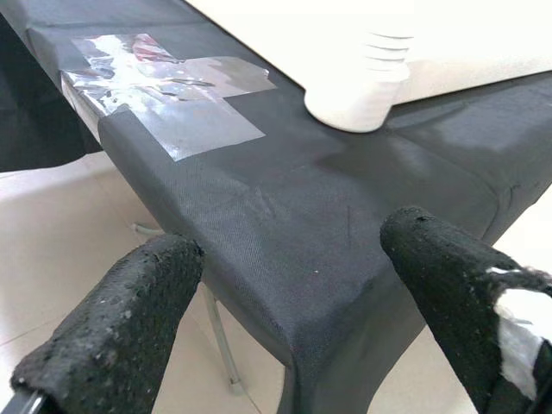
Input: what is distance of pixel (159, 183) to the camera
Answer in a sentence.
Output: That's 7.3 inches.
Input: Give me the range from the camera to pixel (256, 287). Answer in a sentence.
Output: I'd estimate 5.7 inches.
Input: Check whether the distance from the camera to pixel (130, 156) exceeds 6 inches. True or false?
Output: True
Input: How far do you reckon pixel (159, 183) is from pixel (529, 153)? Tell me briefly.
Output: Roughly 10.7 inches.
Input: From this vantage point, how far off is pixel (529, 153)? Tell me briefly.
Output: Approximately 10.5 inches.
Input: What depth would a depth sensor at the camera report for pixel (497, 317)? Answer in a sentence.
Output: It's about 2.4 inches away.
